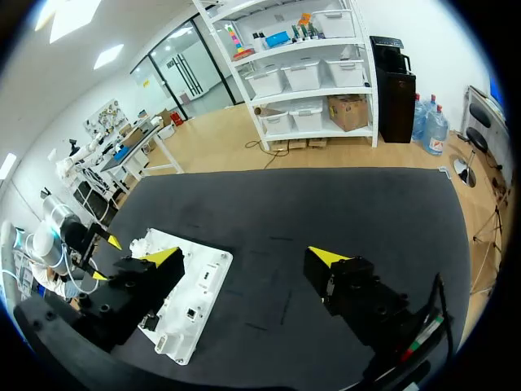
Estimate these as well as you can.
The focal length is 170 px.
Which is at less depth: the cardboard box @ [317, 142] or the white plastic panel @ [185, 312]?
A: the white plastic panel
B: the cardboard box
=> A
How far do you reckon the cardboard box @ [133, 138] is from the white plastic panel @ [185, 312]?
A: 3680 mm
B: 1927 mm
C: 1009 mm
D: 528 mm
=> B
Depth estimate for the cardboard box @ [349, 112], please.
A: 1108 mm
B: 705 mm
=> A
